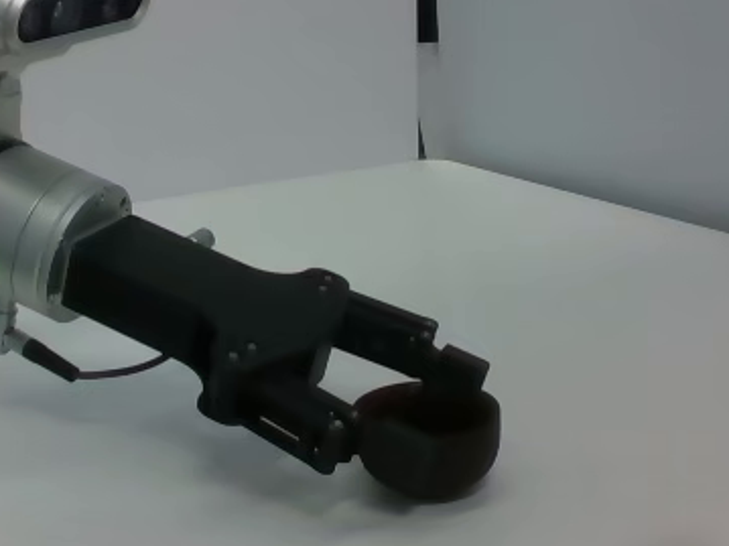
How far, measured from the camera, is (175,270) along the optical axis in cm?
41.9

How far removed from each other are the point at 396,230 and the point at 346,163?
19.2 cm

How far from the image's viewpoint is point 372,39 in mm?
936

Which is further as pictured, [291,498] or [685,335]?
[685,335]

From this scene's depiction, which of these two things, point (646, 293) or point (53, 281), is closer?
point (53, 281)

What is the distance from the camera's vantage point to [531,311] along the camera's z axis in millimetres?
606

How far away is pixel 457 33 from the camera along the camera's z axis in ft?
3.14

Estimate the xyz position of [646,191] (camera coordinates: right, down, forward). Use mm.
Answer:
(181, -53, 813)

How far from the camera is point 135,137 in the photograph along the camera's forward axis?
0.85m

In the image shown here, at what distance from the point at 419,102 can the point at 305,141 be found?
13.0 centimetres

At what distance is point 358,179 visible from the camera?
93.0 cm

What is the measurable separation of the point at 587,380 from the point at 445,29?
513 mm

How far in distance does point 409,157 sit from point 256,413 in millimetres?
605

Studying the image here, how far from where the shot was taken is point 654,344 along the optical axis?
0.56 m

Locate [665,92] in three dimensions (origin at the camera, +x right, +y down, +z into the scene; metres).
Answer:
(0.184, -0.112, 0.779)

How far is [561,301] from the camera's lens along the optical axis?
0.62 meters

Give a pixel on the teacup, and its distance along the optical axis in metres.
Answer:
(431, 447), 0.394 metres

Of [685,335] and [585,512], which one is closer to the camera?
[585,512]
